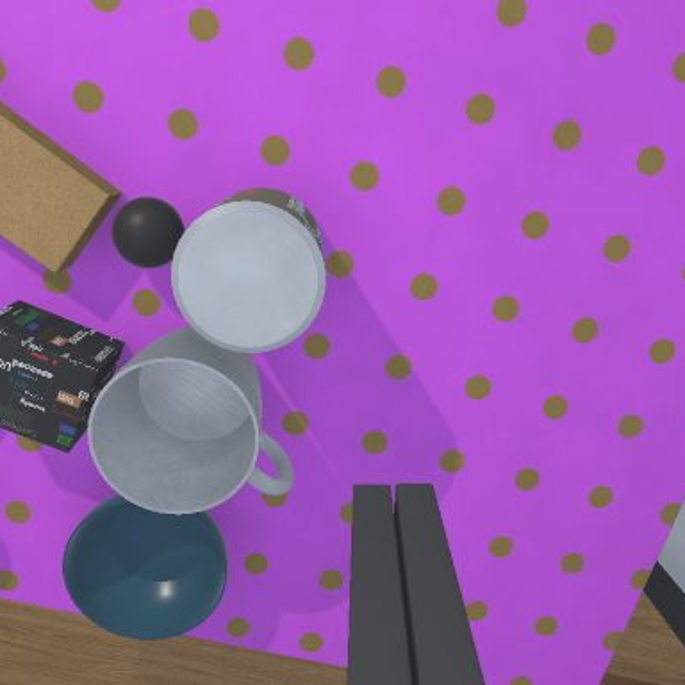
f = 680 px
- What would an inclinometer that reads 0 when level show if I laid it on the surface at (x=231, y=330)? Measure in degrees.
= 0
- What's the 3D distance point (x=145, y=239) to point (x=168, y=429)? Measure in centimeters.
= 13.5
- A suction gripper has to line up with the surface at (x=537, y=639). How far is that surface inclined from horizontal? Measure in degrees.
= 0
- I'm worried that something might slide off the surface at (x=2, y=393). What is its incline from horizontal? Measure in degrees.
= 0
